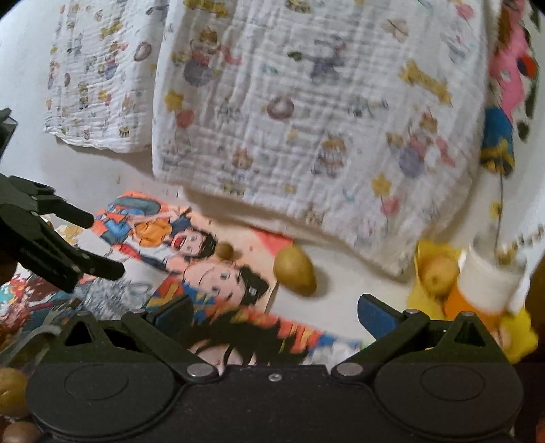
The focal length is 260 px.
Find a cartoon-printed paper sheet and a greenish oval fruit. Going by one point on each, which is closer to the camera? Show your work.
Cartoon-printed paper sheet: at (173, 239), depth ~ 40.3 cm
Greenish oval fruit: at (294, 268), depth ~ 33.0 cm
Compare the depths: 33.0 < 40.3
Answer: greenish oval fruit
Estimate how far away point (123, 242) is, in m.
0.37
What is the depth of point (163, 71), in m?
0.27
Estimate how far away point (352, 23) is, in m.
0.22
